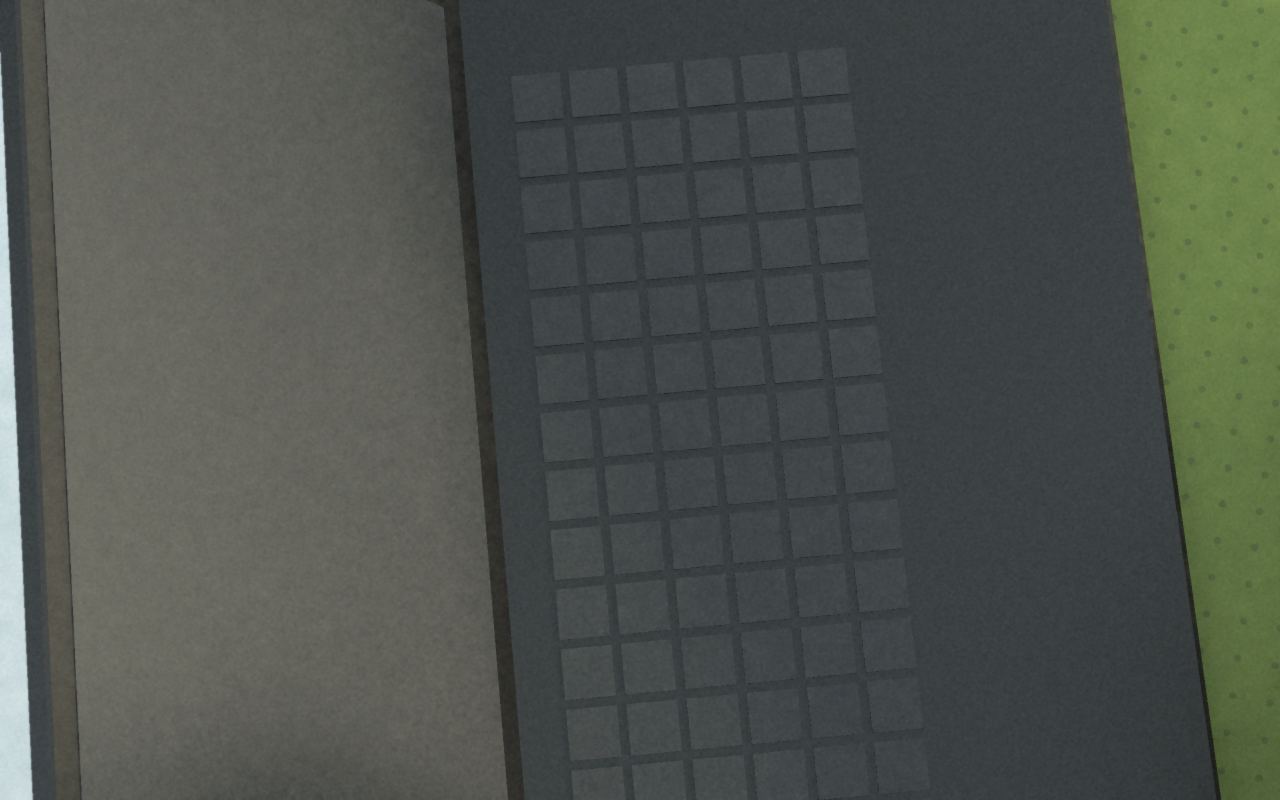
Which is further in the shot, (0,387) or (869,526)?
(0,387)

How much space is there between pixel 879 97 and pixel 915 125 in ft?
0.050

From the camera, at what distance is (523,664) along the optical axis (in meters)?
0.756

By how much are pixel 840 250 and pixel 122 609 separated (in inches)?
11.03

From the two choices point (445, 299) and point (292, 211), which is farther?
point (445, 299)

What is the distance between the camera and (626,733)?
0.752 meters

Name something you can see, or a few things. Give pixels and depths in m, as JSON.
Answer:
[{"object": "laptop", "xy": [591, 404], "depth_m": 0.773}]

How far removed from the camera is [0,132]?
167.2 centimetres

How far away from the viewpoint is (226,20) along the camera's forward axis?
69.1 cm

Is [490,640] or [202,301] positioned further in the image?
[490,640]

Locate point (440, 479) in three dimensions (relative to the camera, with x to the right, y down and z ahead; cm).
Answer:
(-6.2, 2.5, 74.0)

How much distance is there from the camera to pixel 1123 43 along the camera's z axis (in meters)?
0.810

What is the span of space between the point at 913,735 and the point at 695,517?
97mm

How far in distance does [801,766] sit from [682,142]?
0.207 meters

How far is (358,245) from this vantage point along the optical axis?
2.381 ft

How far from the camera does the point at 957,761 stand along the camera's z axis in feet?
2.465

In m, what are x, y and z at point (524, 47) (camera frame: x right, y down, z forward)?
(-0.038, -0.117, 0.796)

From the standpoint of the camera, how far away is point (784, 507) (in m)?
0.767
